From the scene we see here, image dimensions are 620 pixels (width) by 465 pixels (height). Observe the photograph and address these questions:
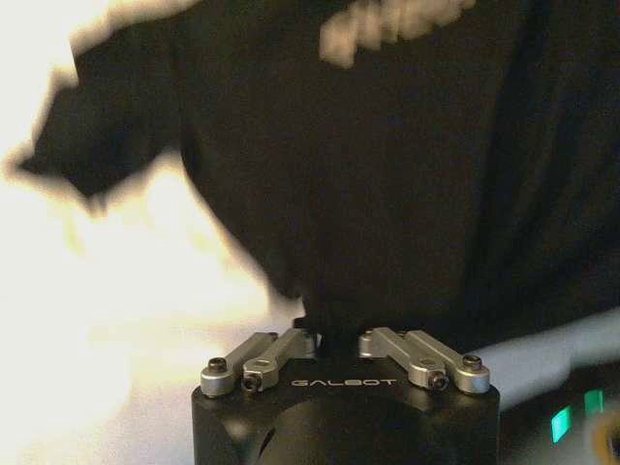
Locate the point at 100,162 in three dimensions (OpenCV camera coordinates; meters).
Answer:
(-0.173, -0.062, 0.309)

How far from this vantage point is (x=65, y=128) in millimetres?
325

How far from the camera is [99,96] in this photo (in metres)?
0.334

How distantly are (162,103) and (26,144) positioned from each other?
0.435 feet

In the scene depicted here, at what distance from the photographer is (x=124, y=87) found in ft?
1.103

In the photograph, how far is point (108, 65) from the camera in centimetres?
35.5

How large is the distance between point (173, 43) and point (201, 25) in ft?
0.100

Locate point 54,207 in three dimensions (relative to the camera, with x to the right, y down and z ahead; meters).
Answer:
(-0.204, -0.024, 0.301)

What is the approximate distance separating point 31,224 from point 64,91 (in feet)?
0.435

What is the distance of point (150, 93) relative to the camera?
32.9 cm

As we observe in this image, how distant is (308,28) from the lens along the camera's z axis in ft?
1.152

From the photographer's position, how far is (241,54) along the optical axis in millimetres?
342

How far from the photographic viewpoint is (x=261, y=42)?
0.348 metres

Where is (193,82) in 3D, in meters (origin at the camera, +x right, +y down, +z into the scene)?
(-0.103, -0.136, 0.331)

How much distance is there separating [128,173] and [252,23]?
0.181 meters

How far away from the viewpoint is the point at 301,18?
1.173 ft
